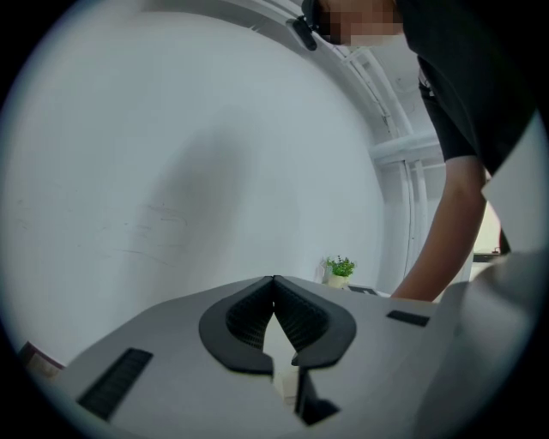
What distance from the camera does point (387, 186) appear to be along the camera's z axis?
4.521 feet

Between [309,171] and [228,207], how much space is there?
1.505 feet

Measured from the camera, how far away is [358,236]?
938 millimetres

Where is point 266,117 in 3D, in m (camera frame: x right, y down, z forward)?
(-0.036, -0.476, 0.517)

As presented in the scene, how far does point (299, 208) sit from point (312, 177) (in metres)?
0.20

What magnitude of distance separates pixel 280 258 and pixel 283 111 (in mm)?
738

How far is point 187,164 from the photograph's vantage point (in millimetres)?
357

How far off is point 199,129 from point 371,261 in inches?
64.80

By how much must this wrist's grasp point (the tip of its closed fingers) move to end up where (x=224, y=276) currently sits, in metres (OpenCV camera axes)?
(-0.179, 0.148, 0.300)

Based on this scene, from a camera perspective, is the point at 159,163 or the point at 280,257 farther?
the point at 280,257

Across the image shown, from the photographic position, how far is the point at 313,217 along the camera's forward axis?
25.81 inches

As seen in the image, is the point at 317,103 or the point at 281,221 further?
the point at 317,103

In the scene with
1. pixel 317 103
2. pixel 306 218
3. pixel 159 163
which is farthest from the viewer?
pixel 317 103

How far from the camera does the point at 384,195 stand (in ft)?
4.58

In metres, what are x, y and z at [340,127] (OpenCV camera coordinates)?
(0.544, -0.751, 0.869)

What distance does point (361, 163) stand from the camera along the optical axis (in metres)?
1.03

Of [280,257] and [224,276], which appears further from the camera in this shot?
[280,257]

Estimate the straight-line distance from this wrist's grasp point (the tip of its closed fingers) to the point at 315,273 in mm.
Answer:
640

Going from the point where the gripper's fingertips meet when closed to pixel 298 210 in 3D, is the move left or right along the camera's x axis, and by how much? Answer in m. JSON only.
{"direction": "right", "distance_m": 0.105}

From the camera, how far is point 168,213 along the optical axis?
1.070 feet

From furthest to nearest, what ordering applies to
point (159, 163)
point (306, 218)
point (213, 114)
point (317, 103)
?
point (317, 103) → point (306, 218) → point (213, 114) → point (159, 163)

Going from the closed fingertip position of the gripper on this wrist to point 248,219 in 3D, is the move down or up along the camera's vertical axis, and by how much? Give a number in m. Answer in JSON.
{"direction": "up", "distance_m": 0.048}

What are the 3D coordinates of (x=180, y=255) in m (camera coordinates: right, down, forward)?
(-0.286, 0.113, 0.339)

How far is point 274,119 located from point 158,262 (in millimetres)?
743

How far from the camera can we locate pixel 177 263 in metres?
0.33

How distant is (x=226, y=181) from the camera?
0.43 meters

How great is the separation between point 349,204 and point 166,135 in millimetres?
1071
